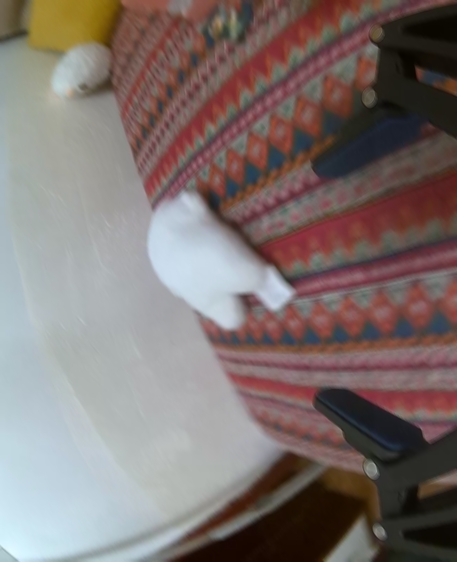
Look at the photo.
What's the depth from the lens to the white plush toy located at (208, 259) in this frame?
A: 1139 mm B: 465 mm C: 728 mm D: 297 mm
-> D
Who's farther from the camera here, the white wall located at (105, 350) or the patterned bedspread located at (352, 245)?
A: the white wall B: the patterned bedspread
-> A
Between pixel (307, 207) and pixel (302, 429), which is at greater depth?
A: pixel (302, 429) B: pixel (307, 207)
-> A
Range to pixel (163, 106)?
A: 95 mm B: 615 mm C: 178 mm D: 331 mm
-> D
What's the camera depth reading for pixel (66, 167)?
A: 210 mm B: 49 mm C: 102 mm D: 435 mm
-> D
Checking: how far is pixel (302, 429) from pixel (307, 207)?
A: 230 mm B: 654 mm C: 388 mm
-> C
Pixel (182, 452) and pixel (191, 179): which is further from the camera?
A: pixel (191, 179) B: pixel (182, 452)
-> B
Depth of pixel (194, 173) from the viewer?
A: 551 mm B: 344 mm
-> B
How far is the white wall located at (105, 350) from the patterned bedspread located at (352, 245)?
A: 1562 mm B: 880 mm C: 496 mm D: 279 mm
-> C
